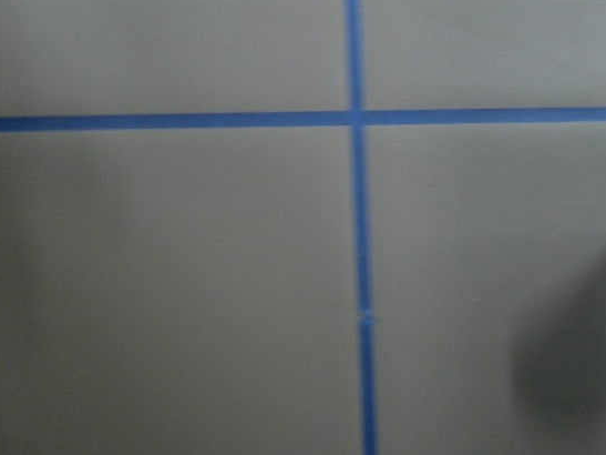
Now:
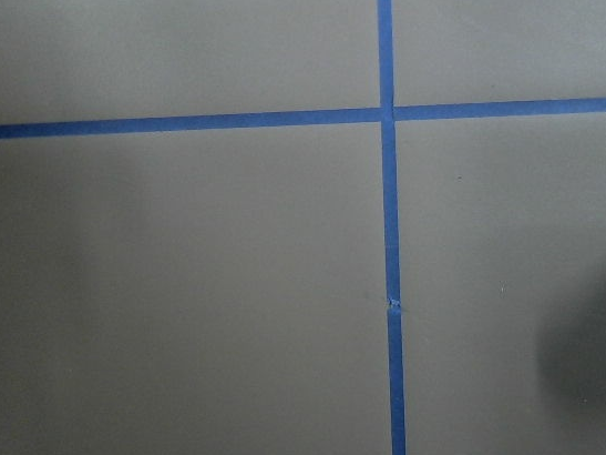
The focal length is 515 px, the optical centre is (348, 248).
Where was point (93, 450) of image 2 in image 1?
[104, 432]
